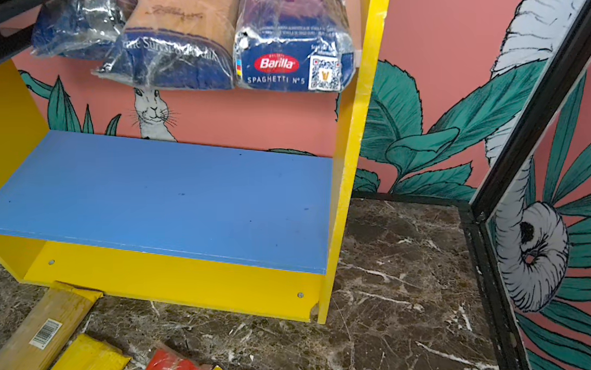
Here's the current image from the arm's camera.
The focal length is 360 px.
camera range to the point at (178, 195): 53 cm
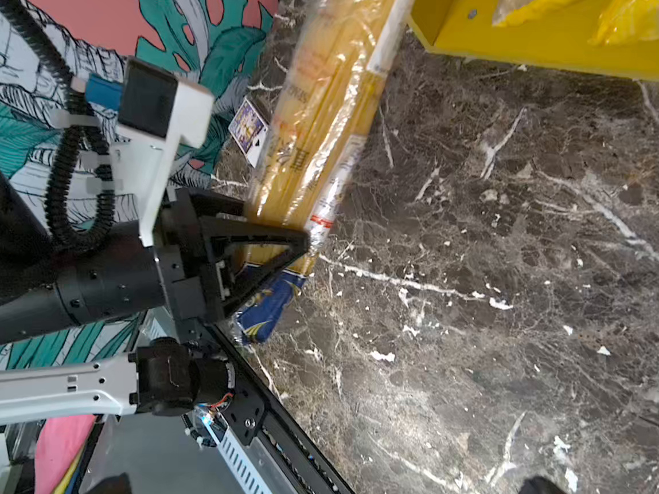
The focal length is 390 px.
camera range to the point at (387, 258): 45 cm
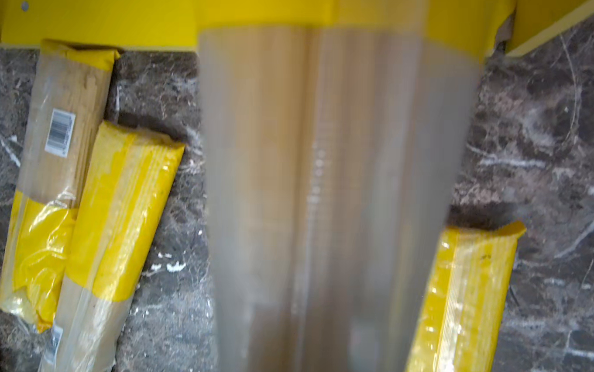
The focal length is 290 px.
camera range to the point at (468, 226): 25 cm
